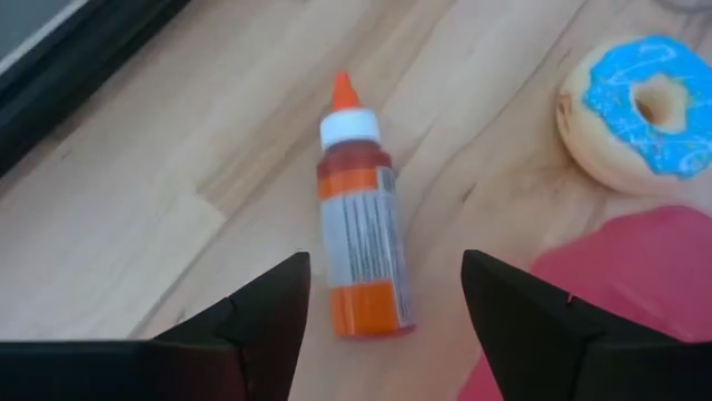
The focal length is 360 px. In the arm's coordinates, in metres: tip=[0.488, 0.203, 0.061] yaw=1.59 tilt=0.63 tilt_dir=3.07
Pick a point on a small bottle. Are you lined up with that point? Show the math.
Small bottle: at (354, 170)
Going straight down, the gripper lands at: (380, 275)
Gap right in the image: about -0.010 m
Gap up in the image: about 0.042 m
Image right, in the arm's axes = (cos(yaw), sin(yaw)) = (cos(1.59), sin(1.59)) = (-0.019, 1.000)
Image up, in the arm's axes = (-sin(yaw), cos(yaw)) = (-1.000, -0.019)
Move = gap right * image right + gap up * image up = -0.010 * (-0.019, 1.000) + 0.042 * (-1.000, -0.019) = (-0.042, -0.011) m
New position = tip + move = (0.488, 0.203) + (-0.042, -0.011) = (0.446, 0.192) m
Distance to move = sqrt((-0.042)^2 + (-0.011)^2) = 0.043 m
Lined up (within 0.02 m)? 0.043 >= 0.02, so no
